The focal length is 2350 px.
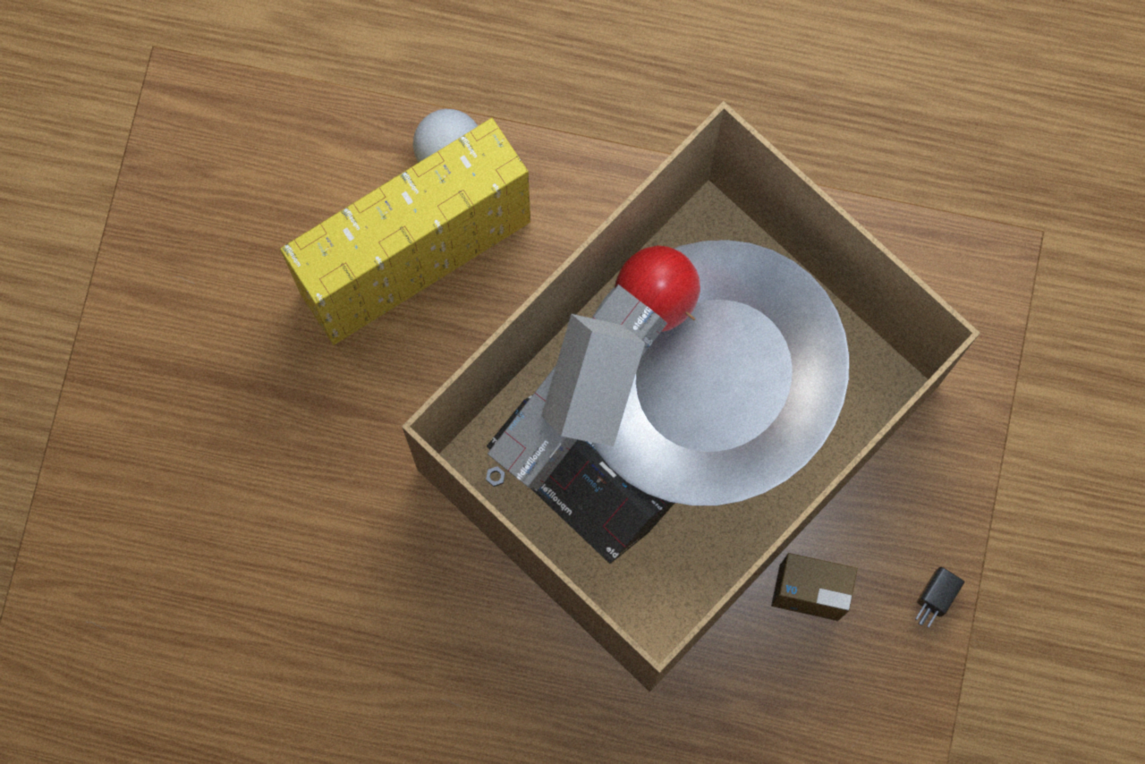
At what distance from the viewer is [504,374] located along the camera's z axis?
7.102ft

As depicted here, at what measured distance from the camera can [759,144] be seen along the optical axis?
80.68 inches

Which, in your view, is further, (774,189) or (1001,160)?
(1001,160)

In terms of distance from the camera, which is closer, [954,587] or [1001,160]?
[954,587]

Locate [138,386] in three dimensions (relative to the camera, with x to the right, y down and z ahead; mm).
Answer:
(-410, 4, 2216)

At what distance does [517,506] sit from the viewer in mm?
2192

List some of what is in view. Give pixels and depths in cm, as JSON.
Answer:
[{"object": "nut", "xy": [495, 471], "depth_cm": 219.2}, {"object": "charger", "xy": [938, 594], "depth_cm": 214.5}]

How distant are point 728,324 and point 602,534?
0.223m

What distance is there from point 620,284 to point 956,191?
3.808ft

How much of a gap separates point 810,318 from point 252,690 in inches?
24.17

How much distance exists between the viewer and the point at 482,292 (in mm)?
2237

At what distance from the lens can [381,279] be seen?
2118 millimetres

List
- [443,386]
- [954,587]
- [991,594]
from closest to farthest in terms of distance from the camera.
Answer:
[443,386] → [954,587] → [991,594]

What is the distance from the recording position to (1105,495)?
3.051m

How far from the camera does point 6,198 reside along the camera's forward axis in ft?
10.256

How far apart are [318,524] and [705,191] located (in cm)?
48.7

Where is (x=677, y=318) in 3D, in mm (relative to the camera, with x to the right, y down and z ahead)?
(94, -56, 2089)

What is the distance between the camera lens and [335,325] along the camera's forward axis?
2165mm
